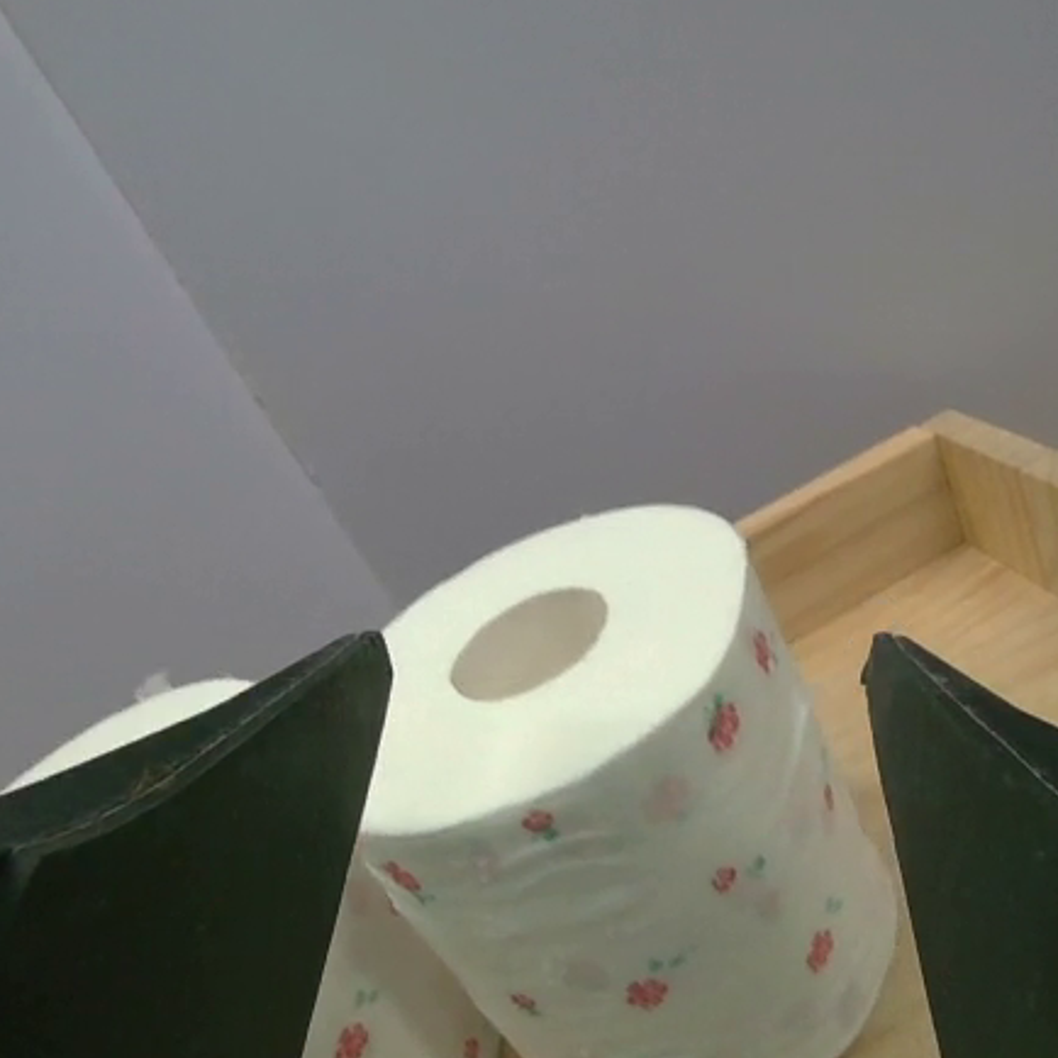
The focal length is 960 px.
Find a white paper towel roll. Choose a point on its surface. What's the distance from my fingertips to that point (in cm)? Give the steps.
Where the fingertips would meet: pixel (623, 658), depth ≈ 14.9 cm
White paper towel roll: pixel (627, 849), depth ≈ 18.0 cm
Ahead = object depth - fingertip depth = 18.0 - 14.9 = 3.1 cm
Right of the fingertips ≈ -0.1 cm
Down from the fingertips ≈ 4.0 cm
Total distance = √(ahead² + right² + down²) = √(3.1² + (-0.1)² + 4.0²) = 5.1 cm
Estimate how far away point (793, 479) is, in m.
0.439
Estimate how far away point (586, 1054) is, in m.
0.212
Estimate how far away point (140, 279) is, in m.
0.475
